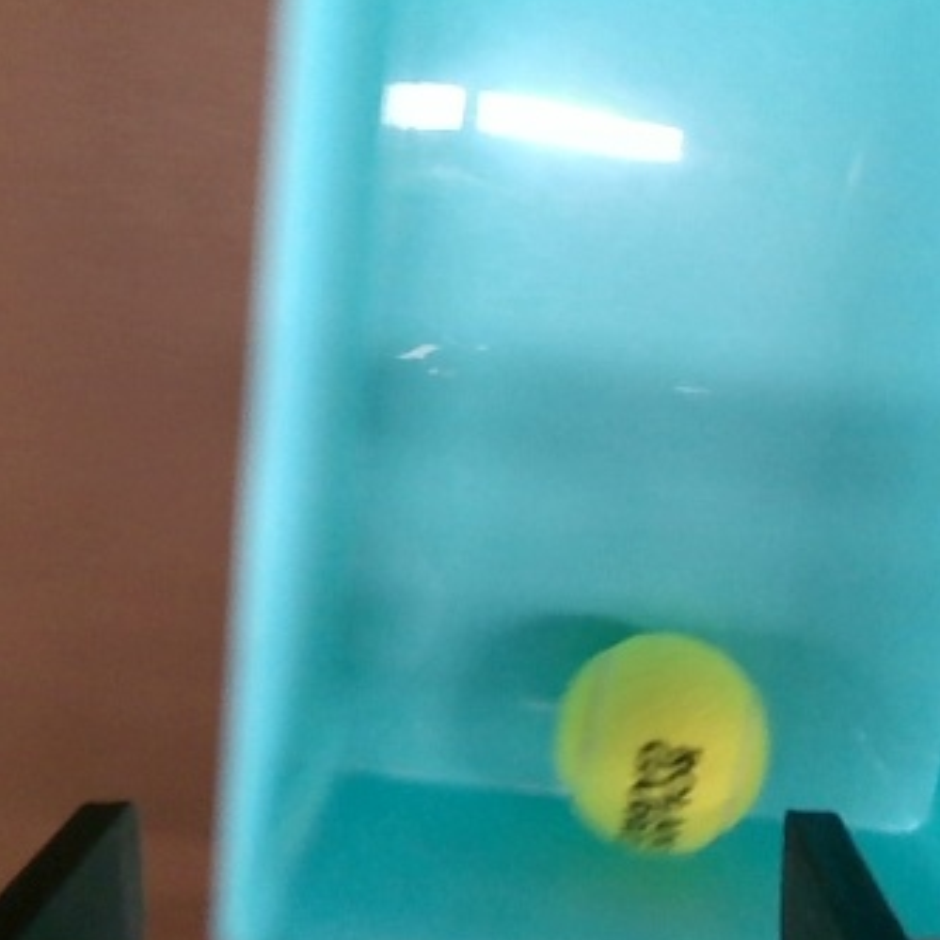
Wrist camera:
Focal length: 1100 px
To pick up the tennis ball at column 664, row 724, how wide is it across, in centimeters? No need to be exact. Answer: 6 cm.
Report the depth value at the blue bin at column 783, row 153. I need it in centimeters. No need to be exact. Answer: 35 cm.
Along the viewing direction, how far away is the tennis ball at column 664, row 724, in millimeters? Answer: 327 mm.
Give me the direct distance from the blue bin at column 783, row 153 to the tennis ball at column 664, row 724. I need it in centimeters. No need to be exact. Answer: 18 cm.
